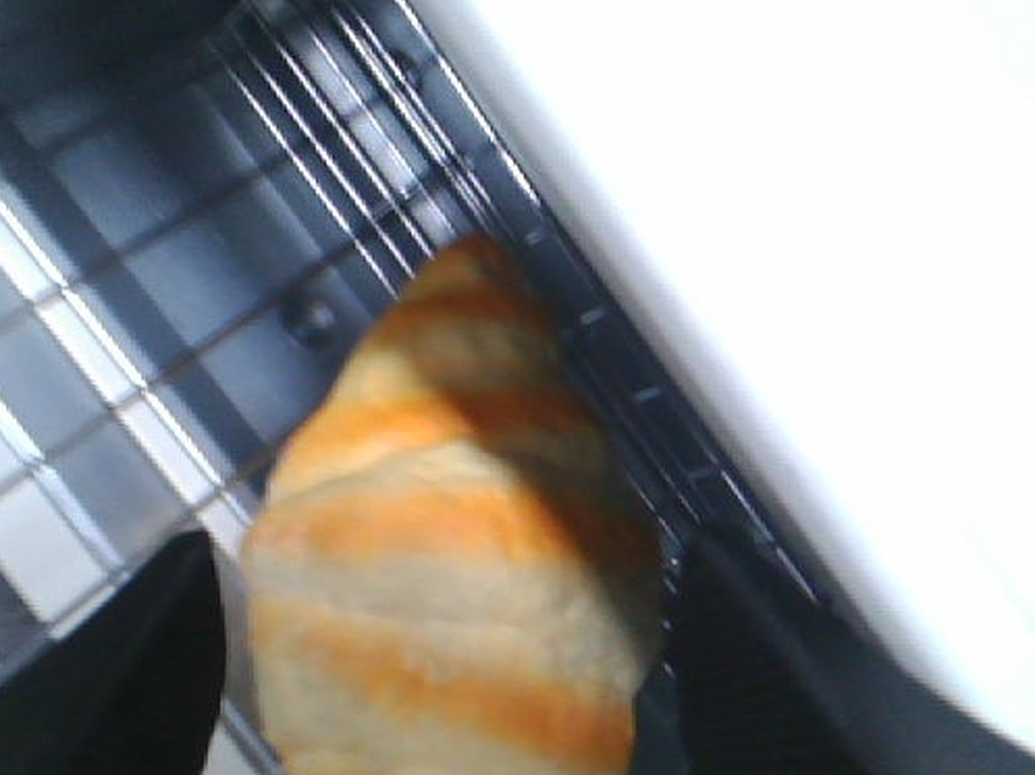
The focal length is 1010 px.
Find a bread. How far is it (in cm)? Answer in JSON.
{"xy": [460, 599], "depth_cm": 16.6}
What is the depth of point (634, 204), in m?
0.10
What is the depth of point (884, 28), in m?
0.12
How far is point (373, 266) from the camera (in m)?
0.28
